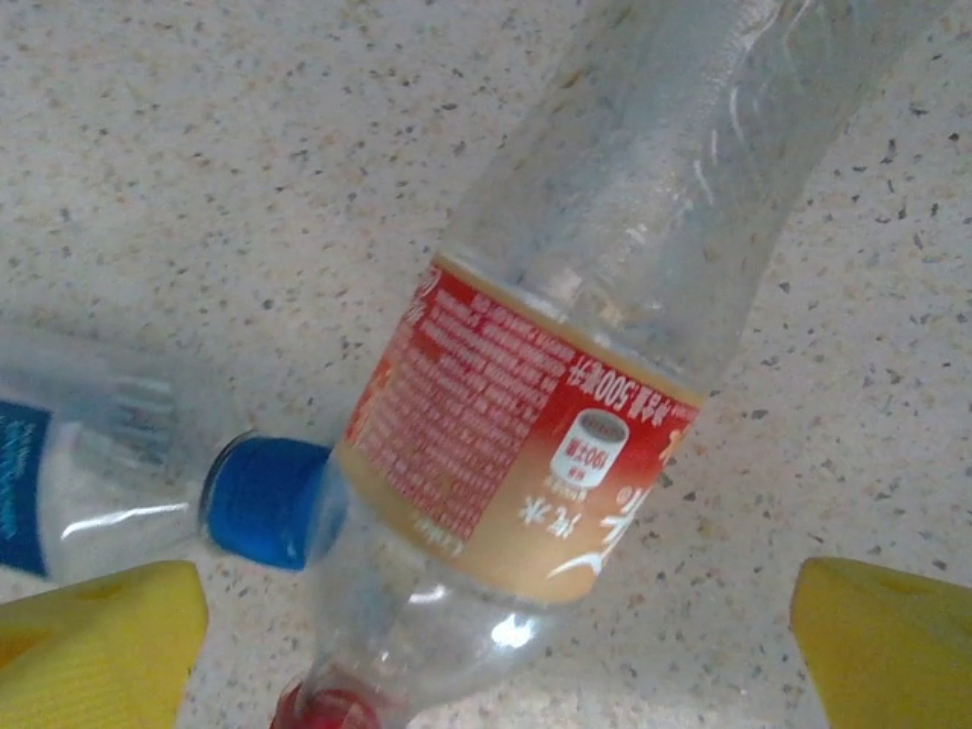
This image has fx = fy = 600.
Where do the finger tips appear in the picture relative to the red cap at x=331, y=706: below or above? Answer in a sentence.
In the picture, the finger tips are above the red cap at x=331, y=706.
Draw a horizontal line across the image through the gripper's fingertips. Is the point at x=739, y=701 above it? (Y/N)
N.
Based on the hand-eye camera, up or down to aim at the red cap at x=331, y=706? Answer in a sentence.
Head down to aim at the red cap at x=331, y=706.
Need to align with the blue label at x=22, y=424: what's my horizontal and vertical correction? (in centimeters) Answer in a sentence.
Go 10.4cm to the left and 0.5cm up.
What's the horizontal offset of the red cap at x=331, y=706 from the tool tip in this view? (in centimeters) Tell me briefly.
Close to 3.7cm to the left.
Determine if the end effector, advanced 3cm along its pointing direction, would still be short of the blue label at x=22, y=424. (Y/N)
Y.
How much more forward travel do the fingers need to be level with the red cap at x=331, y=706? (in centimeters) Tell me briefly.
Around 1.9cm to go.
